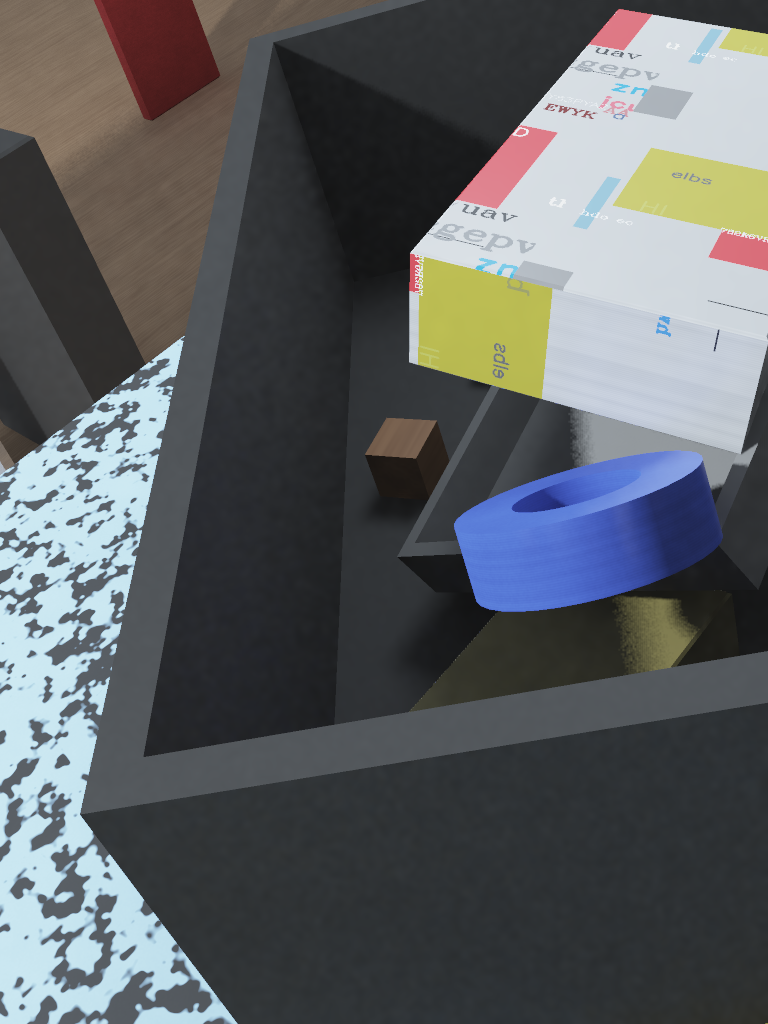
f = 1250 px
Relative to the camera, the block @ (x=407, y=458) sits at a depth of 17.6 inches.
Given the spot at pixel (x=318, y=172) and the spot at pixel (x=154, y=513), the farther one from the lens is the spot at pixel (x=318, y=172).
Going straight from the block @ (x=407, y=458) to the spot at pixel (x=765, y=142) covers 6.3 inches.
